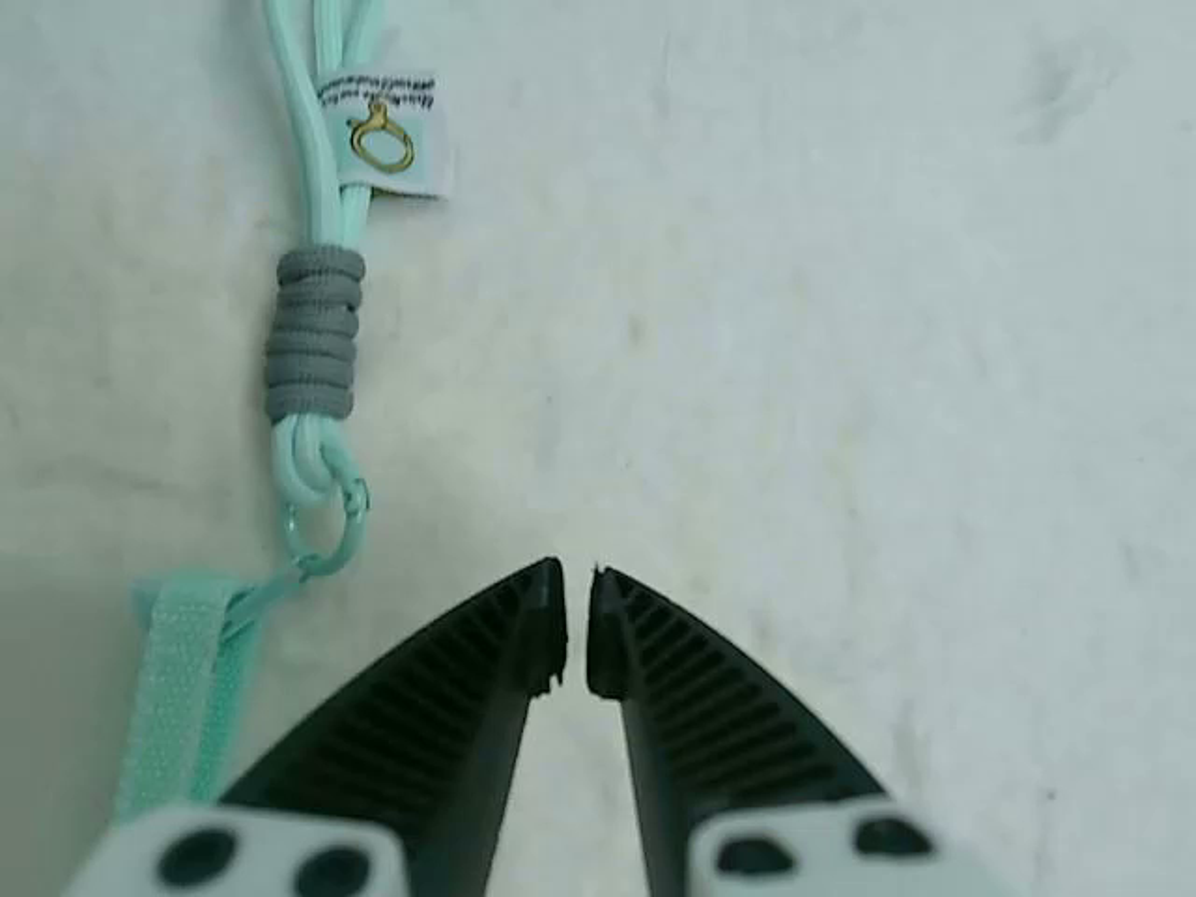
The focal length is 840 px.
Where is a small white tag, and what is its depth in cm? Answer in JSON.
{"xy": [384, 120], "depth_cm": 20.3}
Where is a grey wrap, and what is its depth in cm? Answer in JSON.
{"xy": [309, 346], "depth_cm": 18.3}
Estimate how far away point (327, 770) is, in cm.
8.9
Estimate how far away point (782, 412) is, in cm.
20.1
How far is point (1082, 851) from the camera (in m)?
0.185
